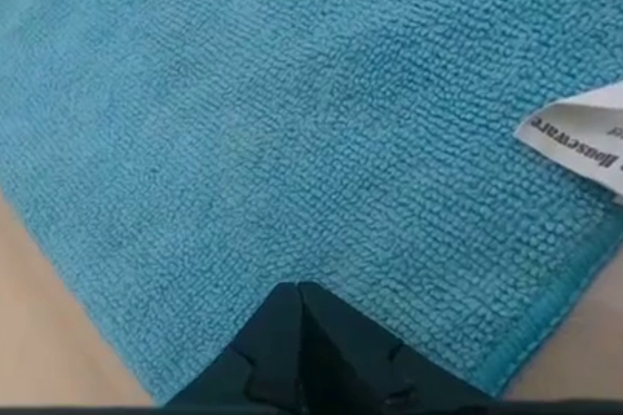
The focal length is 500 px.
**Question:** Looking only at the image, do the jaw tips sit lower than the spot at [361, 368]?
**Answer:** No.

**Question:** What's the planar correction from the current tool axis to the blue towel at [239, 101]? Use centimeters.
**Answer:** Left by 1.3 cm, up by 3.7 cm.

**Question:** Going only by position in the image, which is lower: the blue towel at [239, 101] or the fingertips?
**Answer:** The fingertips.

